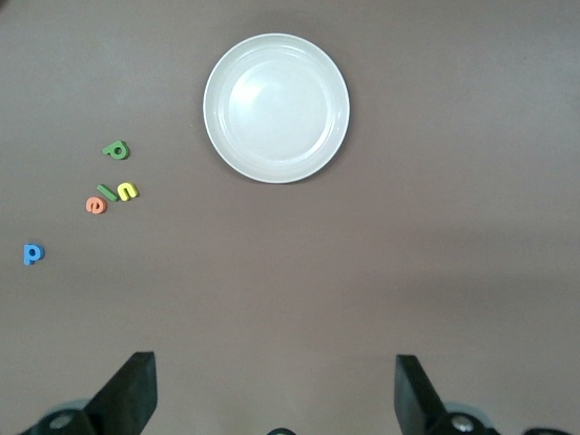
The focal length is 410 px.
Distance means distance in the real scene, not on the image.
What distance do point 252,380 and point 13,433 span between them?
0.425 metres

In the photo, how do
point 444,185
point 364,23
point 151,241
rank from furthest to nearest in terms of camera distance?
point 151,241 → point 444,185 → point 364,23

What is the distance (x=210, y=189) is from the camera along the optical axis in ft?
1.985

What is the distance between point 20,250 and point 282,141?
440 millimetres

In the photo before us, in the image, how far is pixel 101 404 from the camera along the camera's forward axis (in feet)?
0.385

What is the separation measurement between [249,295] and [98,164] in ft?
0.977

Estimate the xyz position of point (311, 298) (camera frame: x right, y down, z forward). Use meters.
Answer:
(0.034, 0.126, 0.631)

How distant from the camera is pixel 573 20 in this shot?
53.1 cm

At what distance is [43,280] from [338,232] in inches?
18.39

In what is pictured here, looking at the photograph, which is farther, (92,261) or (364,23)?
(92,261)

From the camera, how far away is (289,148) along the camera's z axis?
0.582 m

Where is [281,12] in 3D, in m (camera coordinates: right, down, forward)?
(-0.012, -0.279, 0.549)

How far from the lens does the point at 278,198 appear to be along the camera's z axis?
60.2 centimetres

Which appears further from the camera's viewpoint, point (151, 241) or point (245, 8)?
point (151, 241)

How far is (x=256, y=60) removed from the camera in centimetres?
55.7

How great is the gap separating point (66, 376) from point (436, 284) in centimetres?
61.9

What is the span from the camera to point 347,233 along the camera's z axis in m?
0.607

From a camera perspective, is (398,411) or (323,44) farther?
(323,44)

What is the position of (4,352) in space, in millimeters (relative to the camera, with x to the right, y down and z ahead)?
(-466, 221, 679)

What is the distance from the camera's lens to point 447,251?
60.5 centimetres

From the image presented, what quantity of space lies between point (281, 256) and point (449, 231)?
0.255 meters

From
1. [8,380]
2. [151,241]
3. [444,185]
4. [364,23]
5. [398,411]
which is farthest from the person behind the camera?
[8,380]

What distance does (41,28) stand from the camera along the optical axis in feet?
1.874
